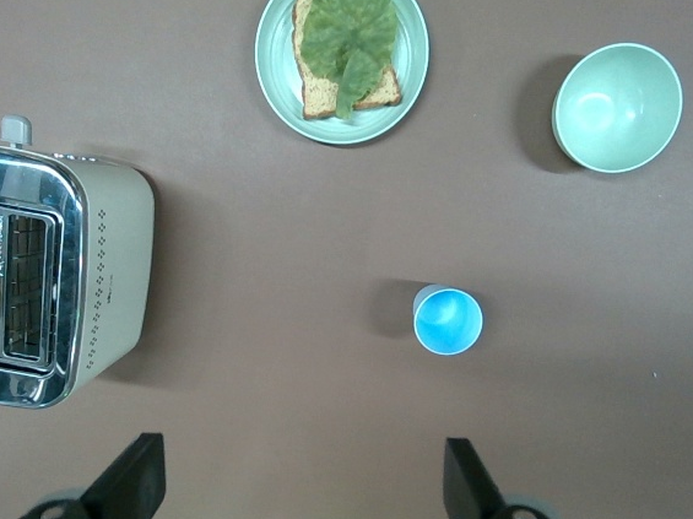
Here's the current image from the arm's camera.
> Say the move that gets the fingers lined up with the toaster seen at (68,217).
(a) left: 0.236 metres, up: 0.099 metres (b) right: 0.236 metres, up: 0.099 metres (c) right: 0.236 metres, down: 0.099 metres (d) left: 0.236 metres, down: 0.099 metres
(a)
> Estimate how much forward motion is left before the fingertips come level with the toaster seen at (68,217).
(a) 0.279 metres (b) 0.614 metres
(a)
